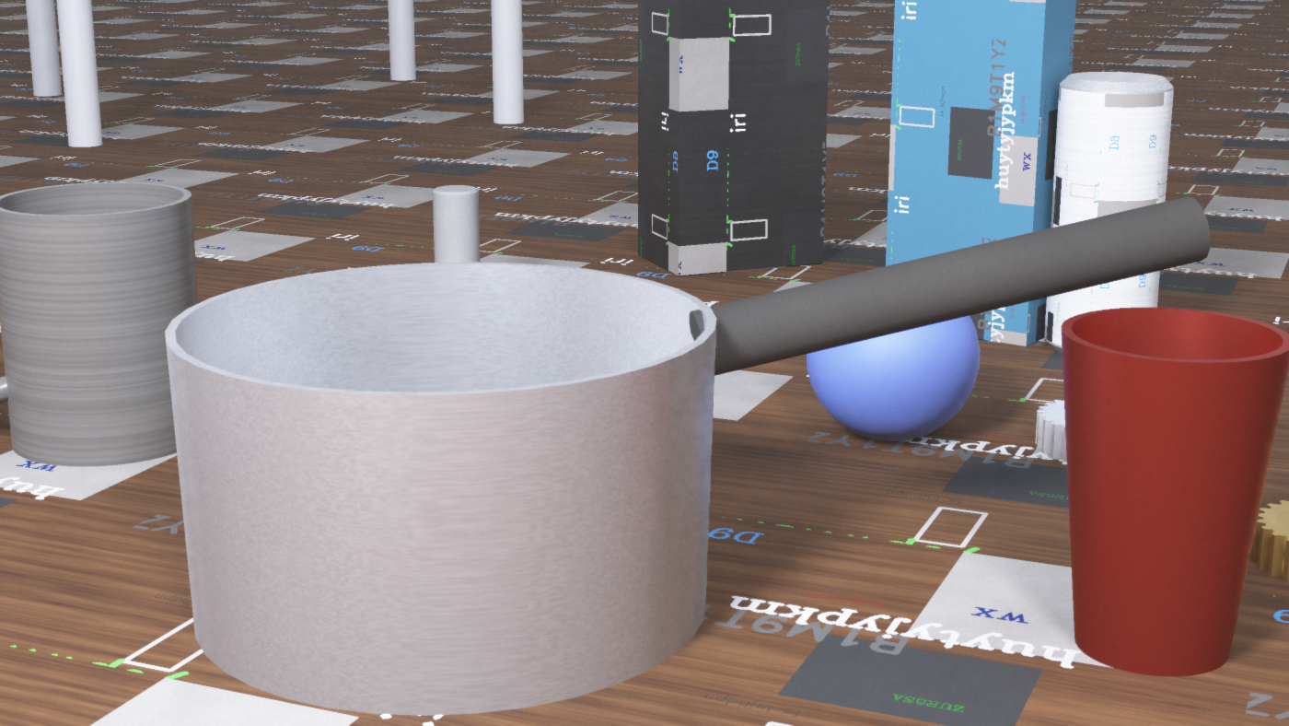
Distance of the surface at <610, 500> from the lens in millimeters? 520 mm
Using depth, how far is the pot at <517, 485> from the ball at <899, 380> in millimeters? 262 mm
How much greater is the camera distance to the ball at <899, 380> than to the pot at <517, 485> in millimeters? 223 mm
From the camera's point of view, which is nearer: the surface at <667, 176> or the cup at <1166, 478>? the cup at <1166, 478>
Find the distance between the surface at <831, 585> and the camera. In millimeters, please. 612 mm
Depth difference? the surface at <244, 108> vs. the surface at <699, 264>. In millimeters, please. 733 mm
